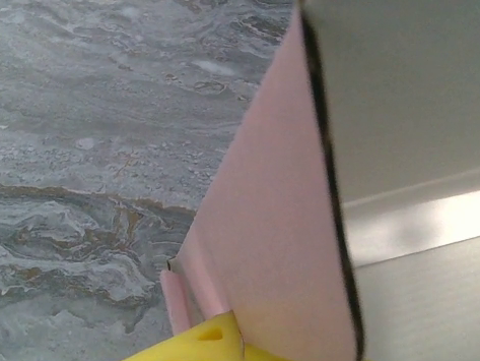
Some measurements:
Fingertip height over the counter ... 2.6 inches.
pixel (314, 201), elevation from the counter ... 4.6 inches.
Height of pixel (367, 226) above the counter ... 0.6 inches.
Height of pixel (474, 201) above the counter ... 0.9 inches.
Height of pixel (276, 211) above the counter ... 4.3 inches.
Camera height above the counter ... 6.2 inches.
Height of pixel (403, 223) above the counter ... 0.7 inches.
